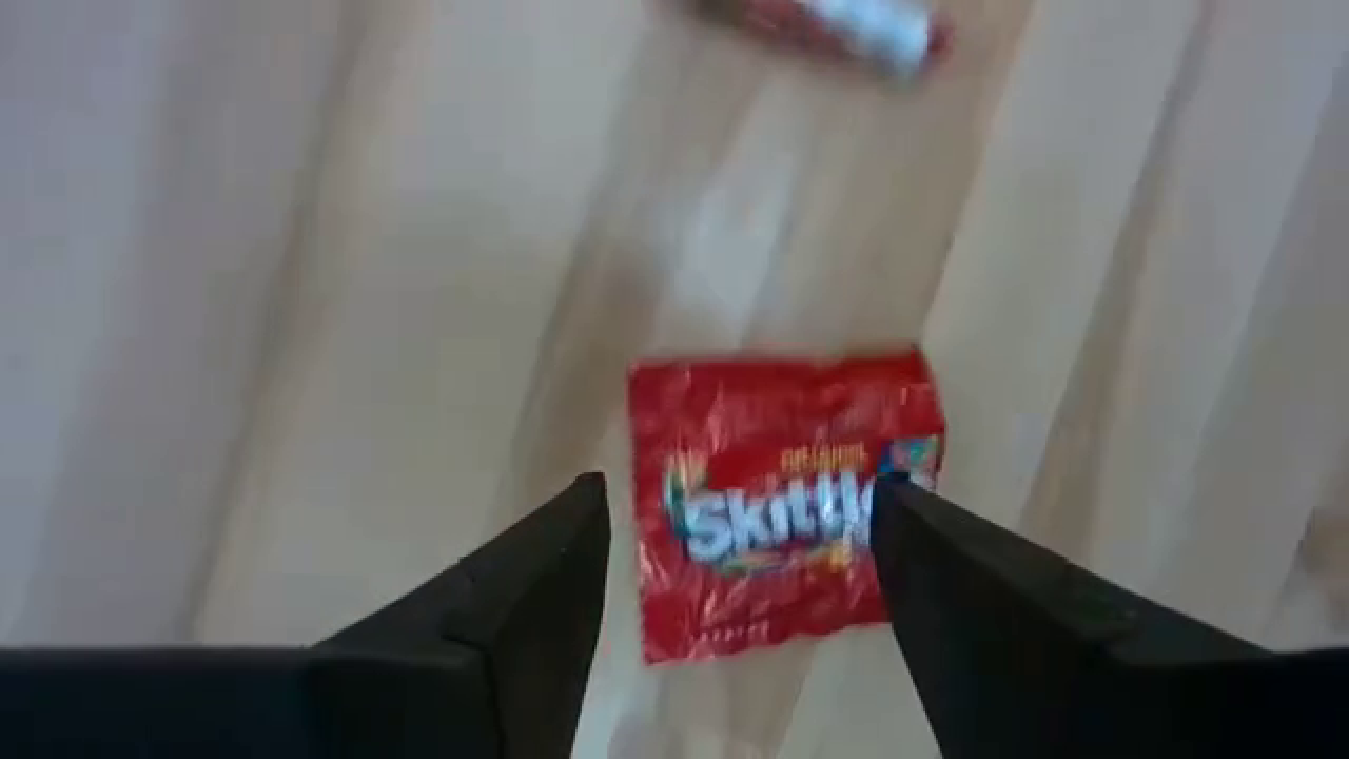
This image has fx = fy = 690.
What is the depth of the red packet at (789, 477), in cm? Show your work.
Actual size: about 6.5 cm
Edge pixels: (782, 359), (799, 634)
Size in pixels = sqrt((799 - 782)^2 + (634 - 359)^2) = 276 px
Distance = focal length * actual size / size in pixels = 690 * 6.5 / 276 = 16.2 cm
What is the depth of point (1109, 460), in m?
0.185
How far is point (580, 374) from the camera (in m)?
0.156
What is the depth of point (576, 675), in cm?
8.7
